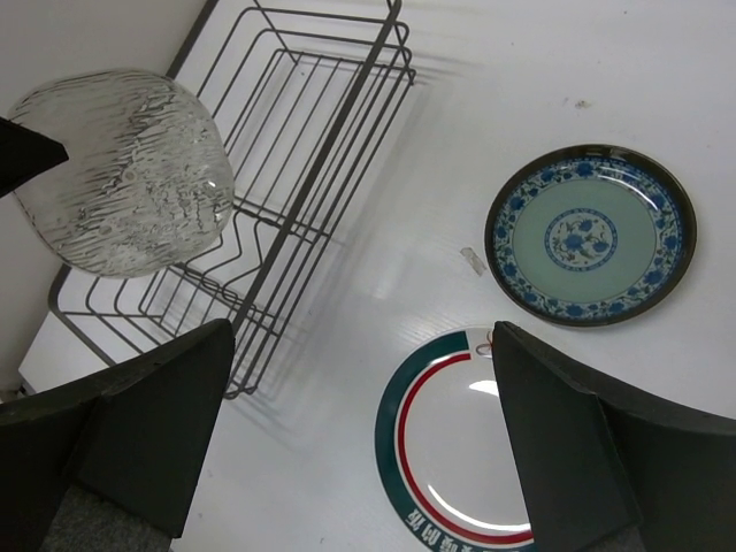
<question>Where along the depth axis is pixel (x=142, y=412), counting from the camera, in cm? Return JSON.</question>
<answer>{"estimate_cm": 9.3}</answer>
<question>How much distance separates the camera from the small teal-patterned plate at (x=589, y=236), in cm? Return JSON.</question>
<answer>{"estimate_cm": 36.0}</answer>
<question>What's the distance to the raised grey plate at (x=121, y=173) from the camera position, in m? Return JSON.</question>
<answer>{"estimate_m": 0.332}</answer>
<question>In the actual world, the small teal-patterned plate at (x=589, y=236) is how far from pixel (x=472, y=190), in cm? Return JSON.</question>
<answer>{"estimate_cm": 11.2}</answer>
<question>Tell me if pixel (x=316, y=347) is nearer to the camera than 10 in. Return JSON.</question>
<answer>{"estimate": false}</answer>
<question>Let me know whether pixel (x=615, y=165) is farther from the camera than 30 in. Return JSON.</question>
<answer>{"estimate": false}</answer>
